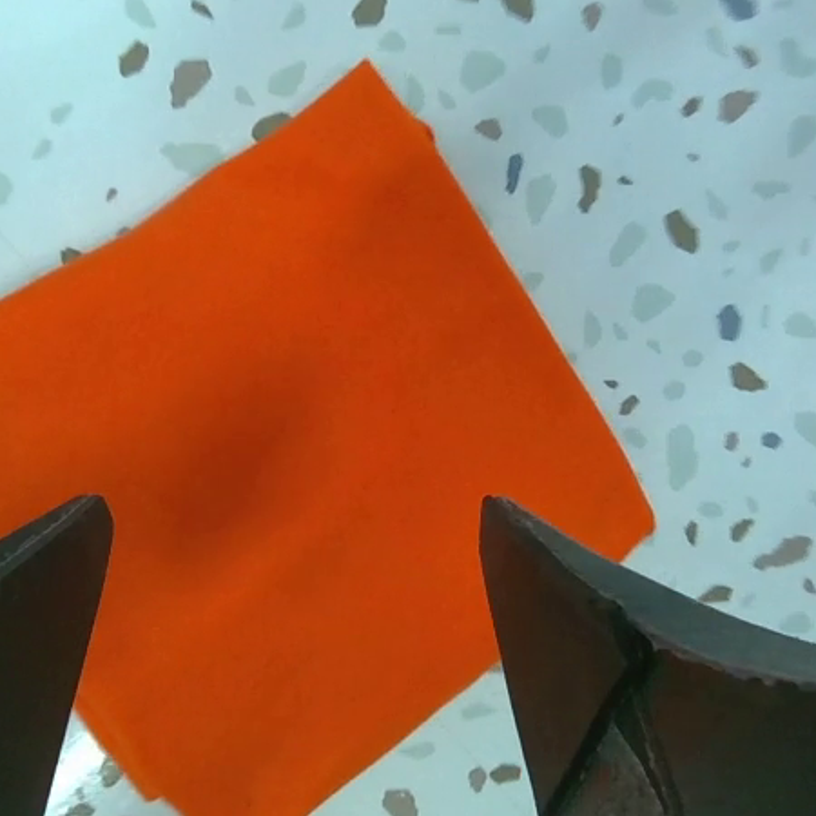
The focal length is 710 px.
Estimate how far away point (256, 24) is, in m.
0.263
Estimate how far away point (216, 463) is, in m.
0.260
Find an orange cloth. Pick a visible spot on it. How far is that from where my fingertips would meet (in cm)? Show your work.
Where the fingertips would meet: at (291, 510), depth ~ 14.8 cm
Orange cloth: at (296, 374), depth ~ 26.3 cm
Forward = object depth - fingertip depth = 26.3 - 14.8 = 11.5 cm
Right of the fingertips ~ -0.5 cm
Down from the fingertips ~ -3.2 cm
Distance = sqrt(forward**2 + right**2 + down**2) = sqrt(11.5**2 + (-0.5)**2 + (-3.2)**2) = 11.9 cm
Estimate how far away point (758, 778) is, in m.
0.056
